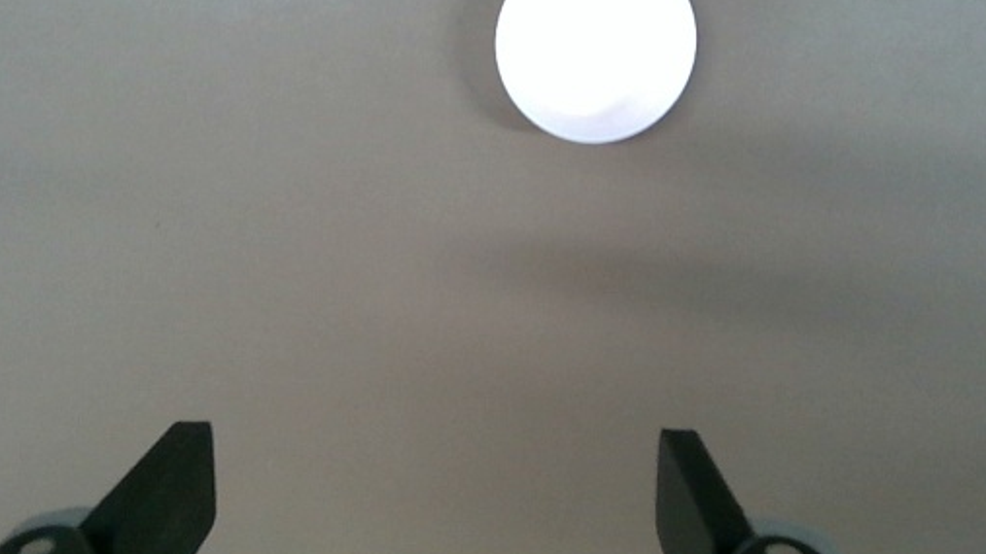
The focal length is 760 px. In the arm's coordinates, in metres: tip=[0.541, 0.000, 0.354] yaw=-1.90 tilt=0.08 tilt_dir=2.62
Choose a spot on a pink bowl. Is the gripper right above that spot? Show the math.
Pink bowl: pixel (596, 39)
Going straight down, the gripper lands at: (477, 192)
Error right in the picture: about 0.077 m
Error up in the picture: about 0.098 m
Picture right, in the arm's axes = (cos(yaw), sin(yaw)) = (cos(-1.90), sin(-1.90)) = (-0.323, -0.946)
Picture up, in the arm's axes = (-sin(yaw), cos(yaw)) = (0.946, -0.323)
Move = error right * picture right + error up * picture up = 0.077 * (-0.323, -0.946) + 0.098 * (0.946, -0.323) = (0.068, -0.104) m
Target = tip + move = (0.541, 0.000) + (0.068, -0.104) = (0.609, -0.104) m
Distance to move = sqrt(0.068^2 + (-0.104)^2) = 0.124 m
Lined up (within 0.02 m)? 0.124 >= 0.02, so no
